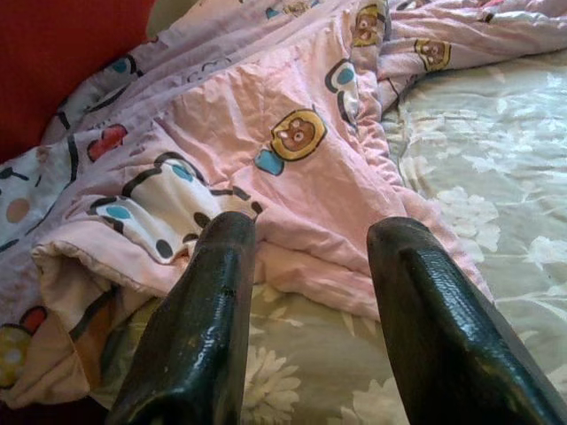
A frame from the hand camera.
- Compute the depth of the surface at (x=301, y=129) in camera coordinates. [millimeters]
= 465
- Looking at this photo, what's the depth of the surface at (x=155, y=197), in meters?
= 0.411
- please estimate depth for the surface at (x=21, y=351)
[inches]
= 14.6
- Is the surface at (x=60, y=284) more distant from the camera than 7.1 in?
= yes
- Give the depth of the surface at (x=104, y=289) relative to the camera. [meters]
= 0.354
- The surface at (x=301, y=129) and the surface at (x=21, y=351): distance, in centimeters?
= 40.1
